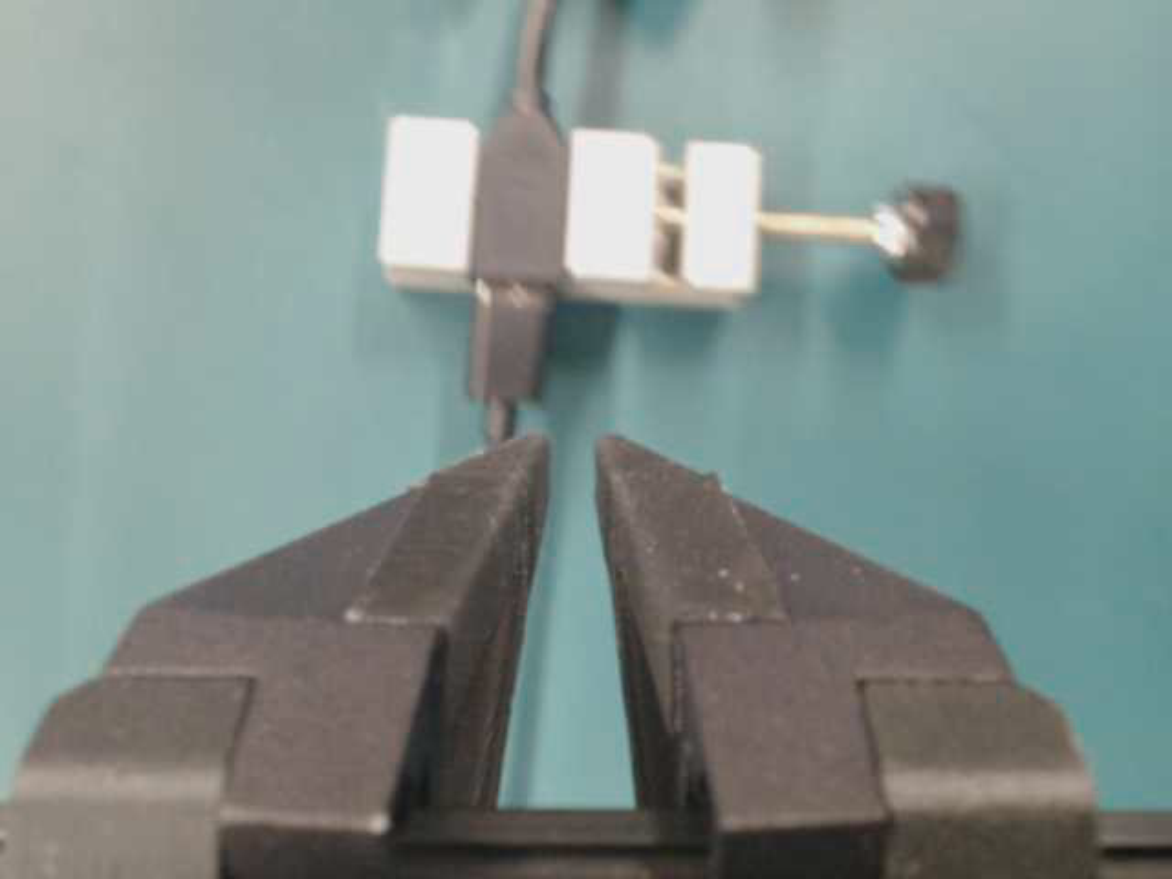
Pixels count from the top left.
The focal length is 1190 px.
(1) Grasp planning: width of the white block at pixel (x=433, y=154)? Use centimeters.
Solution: 1.7
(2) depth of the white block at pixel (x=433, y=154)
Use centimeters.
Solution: 22.9
